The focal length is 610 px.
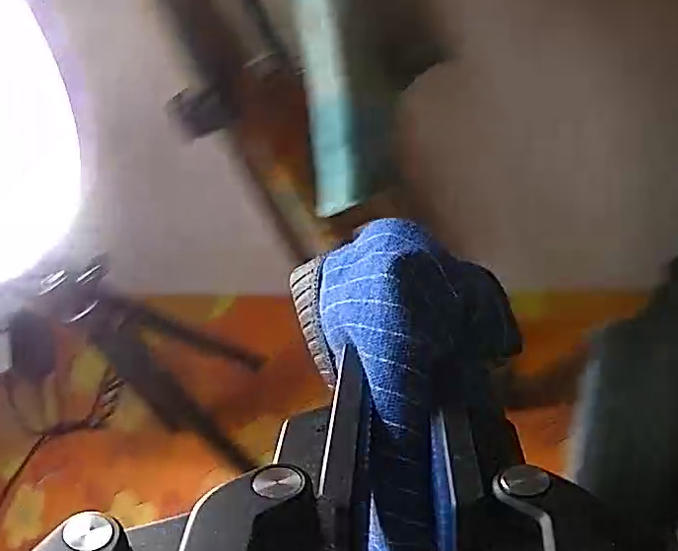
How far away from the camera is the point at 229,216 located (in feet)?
1.428

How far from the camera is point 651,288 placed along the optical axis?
0.369 m

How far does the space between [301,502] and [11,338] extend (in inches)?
26.47

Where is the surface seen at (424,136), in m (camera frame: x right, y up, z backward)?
(0.049, 0.080, -0.345)

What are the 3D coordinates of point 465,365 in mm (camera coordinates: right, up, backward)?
(23, -17, -110)

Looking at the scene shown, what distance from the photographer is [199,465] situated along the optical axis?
45.9cm

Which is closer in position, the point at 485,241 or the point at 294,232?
the point at 294,232

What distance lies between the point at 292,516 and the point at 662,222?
317 millimetres

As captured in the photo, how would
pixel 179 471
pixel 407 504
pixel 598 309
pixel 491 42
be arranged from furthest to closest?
pixel 179 471 > pixel 598 309 > pixel 491 42 > pixel 407 504

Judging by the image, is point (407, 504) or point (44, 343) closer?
point (407, 504)

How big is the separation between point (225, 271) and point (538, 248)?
0.834 feet

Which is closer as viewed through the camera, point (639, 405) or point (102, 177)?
point (639, 405)

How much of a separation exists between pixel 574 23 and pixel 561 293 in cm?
21.1

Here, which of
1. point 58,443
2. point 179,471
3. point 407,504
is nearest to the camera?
point 407,504

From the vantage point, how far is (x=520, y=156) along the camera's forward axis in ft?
1.076

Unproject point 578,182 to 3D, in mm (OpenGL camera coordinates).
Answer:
(135, 51, -325)

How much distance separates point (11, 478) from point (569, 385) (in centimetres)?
54.3

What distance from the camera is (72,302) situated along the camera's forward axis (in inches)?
13.13

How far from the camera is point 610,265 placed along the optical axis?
368mm

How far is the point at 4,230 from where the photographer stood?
295mm

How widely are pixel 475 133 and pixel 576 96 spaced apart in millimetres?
65

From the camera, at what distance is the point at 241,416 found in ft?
1.550

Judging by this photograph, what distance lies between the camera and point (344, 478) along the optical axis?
0.086 metres
